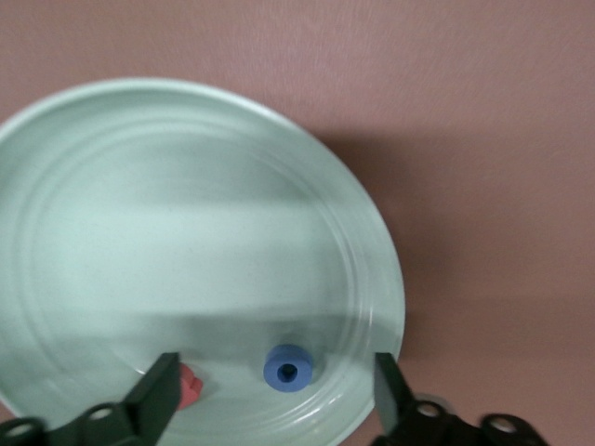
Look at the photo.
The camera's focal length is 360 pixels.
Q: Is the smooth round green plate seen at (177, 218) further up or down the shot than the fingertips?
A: Up.
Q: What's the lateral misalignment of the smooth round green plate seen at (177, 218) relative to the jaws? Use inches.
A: Left by 1.8 in.
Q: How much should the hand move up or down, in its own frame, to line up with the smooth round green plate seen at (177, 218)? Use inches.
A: Up by 2.6 in.
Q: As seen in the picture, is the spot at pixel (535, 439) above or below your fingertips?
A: Below.
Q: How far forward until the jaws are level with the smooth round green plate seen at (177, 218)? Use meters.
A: 0.006 m.
